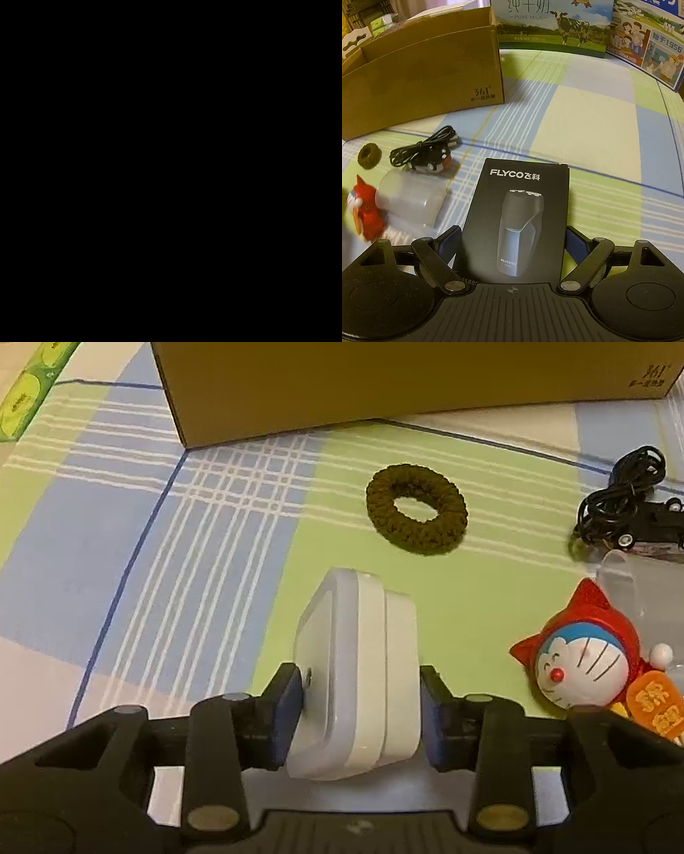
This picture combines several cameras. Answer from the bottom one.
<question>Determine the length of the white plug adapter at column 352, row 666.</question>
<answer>About 2.3 inches</answer>
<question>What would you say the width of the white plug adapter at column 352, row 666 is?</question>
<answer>About 1.4 inches</answer>
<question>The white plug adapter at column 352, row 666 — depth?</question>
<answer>About 5.0 inches</answer>
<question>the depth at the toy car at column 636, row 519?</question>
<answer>About 9.0 inches</answer>
